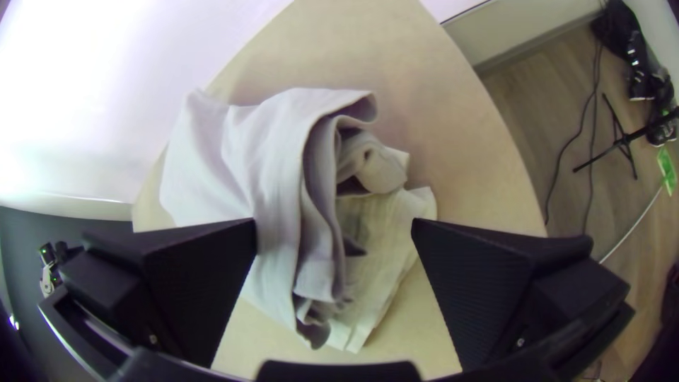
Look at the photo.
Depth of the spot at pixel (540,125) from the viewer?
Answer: 66.9 centimeters
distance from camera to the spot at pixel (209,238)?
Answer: 6.4 centimeters
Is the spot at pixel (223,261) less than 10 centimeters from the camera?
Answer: yep
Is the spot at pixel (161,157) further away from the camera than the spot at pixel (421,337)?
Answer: yep
